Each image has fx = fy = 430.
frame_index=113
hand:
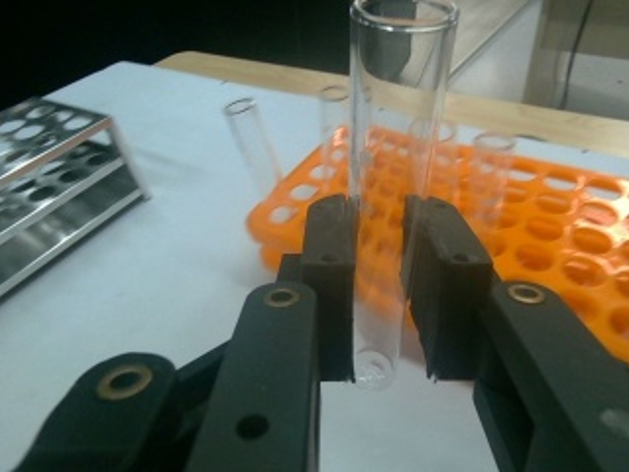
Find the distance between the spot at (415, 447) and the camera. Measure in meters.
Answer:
0.191m
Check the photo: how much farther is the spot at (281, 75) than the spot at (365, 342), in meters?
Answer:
0.474m
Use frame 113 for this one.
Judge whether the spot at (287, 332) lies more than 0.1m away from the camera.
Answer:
nope
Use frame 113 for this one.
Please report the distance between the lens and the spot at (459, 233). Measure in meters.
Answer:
0.084m
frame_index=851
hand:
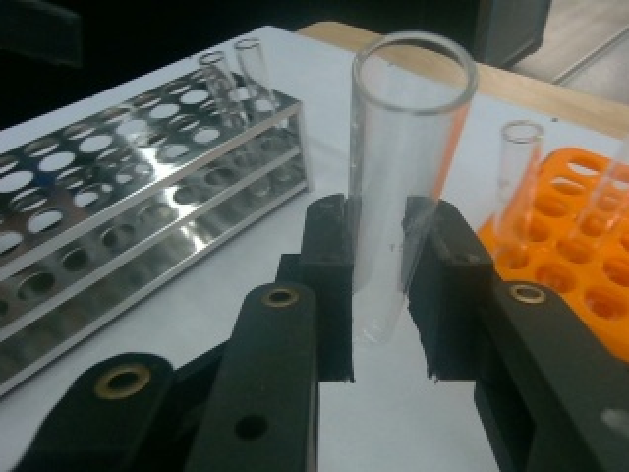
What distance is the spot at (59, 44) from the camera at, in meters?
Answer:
0.209m
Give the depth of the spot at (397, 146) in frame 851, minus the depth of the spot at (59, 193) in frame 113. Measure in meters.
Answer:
-0.246m
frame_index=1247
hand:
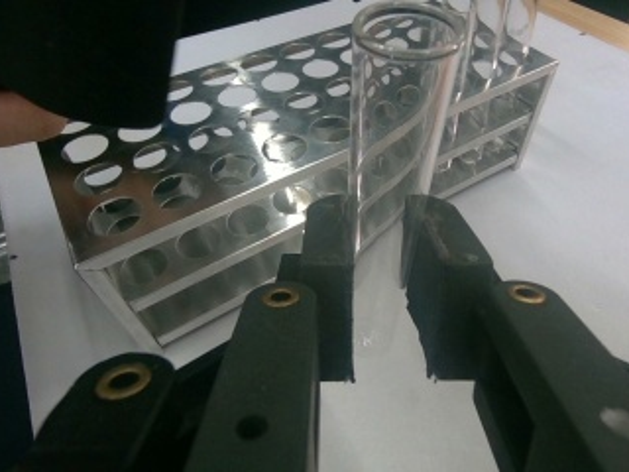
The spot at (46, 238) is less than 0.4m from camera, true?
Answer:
yep
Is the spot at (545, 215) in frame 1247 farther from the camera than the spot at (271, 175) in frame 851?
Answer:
nope
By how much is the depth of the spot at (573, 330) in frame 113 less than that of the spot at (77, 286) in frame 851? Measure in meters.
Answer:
0.169m
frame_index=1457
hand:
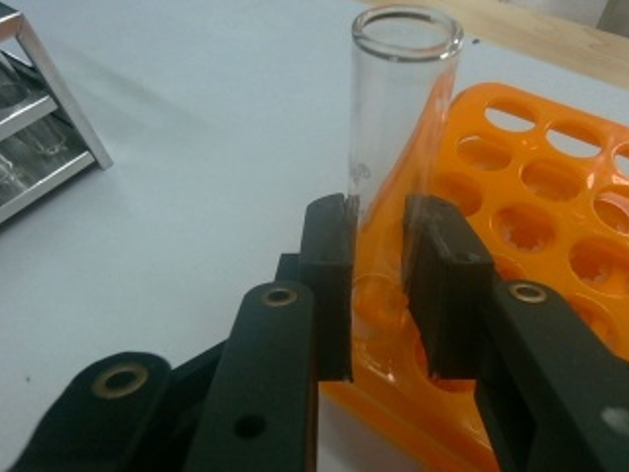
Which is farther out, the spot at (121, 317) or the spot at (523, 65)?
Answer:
the spot at (523, 65)
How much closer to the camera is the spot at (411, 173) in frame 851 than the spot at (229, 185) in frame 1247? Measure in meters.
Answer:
0.103m
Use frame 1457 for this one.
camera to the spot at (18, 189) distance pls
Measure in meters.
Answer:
0.191m
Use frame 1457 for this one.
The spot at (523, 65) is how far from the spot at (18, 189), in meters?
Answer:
0.268m
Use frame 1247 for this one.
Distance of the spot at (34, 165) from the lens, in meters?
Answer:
0.300m
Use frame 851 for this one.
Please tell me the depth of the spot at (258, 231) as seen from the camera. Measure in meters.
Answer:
0.303m
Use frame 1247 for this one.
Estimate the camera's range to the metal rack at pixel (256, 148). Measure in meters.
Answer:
0.181m
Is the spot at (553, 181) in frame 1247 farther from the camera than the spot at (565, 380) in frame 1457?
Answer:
yep
